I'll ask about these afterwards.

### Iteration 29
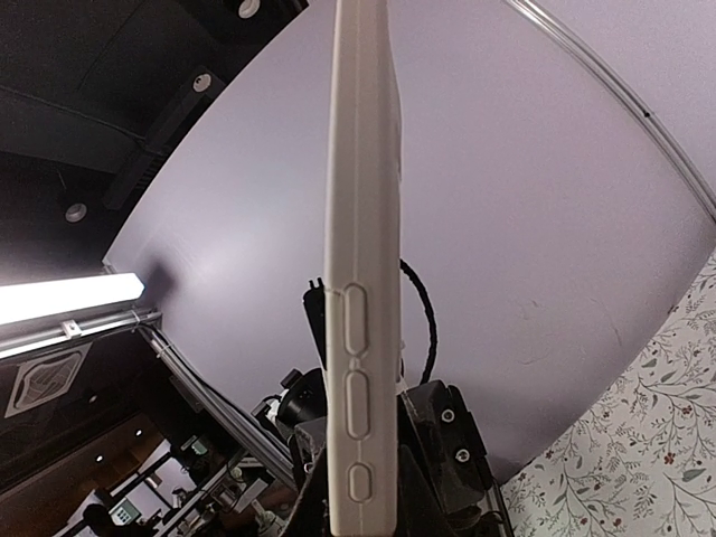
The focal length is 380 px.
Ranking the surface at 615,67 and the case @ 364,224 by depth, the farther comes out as the surface at 615,67.
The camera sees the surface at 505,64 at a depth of 622 mm.
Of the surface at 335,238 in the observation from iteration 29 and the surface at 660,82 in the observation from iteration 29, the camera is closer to the surface at 335,238 in the observation from iteration 29.
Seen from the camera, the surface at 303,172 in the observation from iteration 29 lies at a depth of 677 mm.

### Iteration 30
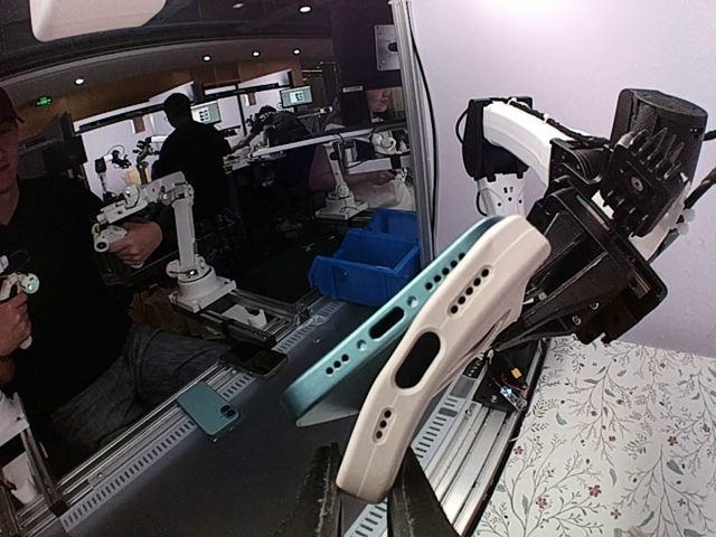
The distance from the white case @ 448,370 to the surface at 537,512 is 460 mm.
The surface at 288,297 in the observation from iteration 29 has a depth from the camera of 693 mm.
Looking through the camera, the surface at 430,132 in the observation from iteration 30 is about 737 mm away.
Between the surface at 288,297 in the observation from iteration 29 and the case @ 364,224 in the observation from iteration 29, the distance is 641 mm.
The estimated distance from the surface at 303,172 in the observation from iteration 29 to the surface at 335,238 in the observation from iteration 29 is 637 mm.
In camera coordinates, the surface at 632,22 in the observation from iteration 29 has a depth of 428 mm.
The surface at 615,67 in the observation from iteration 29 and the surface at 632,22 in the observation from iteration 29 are 131 mm apart.
